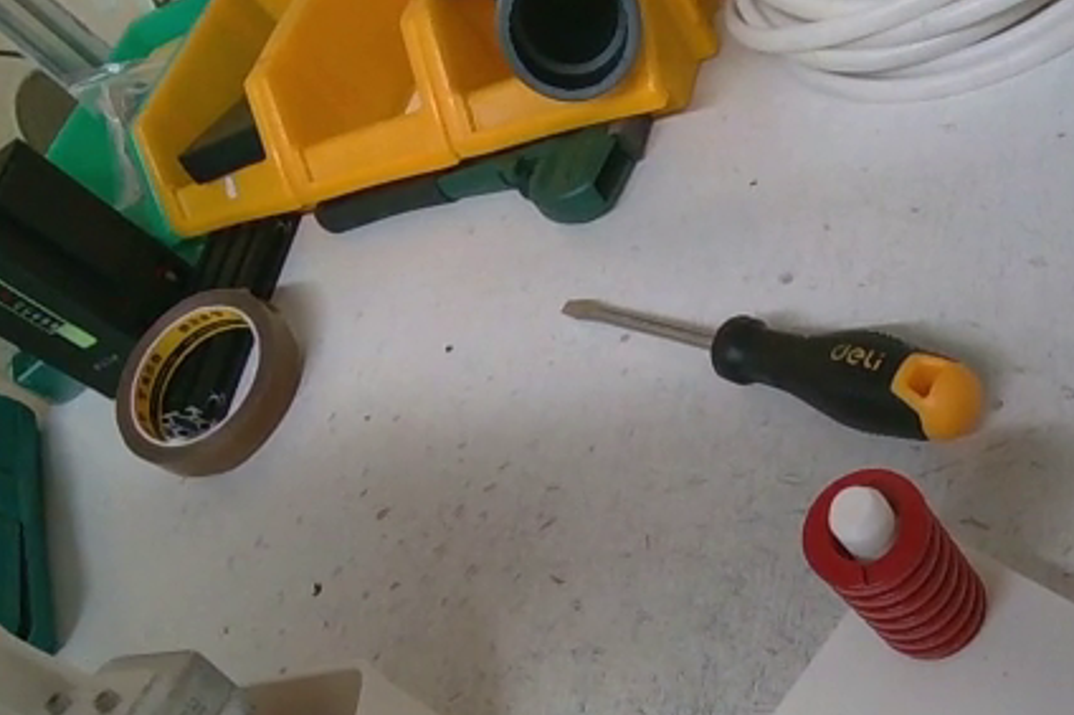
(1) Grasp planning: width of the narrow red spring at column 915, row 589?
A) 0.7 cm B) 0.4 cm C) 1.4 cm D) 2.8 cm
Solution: D
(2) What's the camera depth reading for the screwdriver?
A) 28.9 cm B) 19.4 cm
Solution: A
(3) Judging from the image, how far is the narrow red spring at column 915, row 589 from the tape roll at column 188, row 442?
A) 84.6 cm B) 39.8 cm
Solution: B
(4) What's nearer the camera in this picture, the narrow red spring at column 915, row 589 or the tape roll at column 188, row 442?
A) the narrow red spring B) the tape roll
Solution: A
